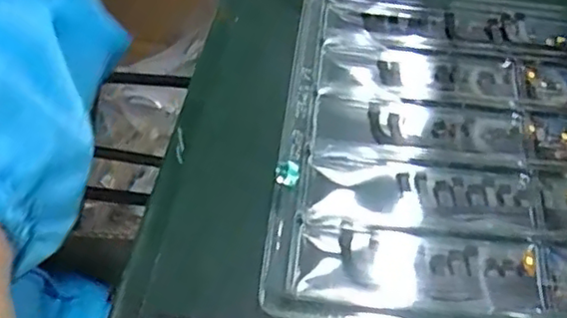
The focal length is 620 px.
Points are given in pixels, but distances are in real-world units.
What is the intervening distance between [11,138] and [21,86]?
0.025m

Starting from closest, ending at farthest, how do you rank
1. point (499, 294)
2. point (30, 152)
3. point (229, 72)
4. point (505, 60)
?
point (30, 152), point (499, 294), point (505, 60), point (229, 72)

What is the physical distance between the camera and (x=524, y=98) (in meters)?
0.359

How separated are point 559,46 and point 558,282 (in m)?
0.168

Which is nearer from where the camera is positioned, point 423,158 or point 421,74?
point 423,158

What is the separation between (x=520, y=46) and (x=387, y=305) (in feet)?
0.631

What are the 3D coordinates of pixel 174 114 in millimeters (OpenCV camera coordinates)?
(-139, -59, 812)

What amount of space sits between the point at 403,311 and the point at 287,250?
63mm

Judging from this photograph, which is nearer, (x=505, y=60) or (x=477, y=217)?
(x=477, y=217)

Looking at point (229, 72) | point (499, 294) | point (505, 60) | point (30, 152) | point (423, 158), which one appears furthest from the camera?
point (229, 72)

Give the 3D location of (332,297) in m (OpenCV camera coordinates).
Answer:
(0.024, 0.066, 0.299)

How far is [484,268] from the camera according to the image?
30.7 centimetres

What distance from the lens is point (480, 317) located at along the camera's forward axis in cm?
29.2

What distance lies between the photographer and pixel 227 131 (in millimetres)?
499

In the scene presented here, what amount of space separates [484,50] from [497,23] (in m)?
0.031

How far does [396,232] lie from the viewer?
12.42 inches

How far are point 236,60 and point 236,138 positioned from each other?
0.262ft

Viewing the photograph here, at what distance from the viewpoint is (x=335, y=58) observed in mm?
389

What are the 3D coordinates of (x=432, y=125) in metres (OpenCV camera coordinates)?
(0.087, -0.020, 0.353)

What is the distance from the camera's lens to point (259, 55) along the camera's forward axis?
0.449 metres

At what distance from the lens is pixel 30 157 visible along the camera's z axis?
243mm

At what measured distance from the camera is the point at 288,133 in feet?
1.110

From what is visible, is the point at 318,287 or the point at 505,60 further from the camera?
the point at 505,60
